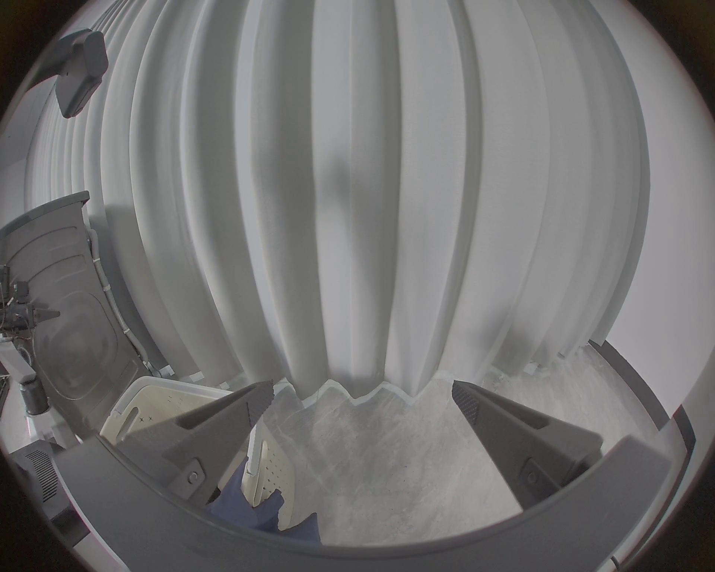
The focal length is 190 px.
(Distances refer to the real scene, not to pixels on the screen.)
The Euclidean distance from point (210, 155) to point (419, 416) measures 96 cm.
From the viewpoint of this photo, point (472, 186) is 38 cm away.
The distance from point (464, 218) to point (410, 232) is 13 cm.
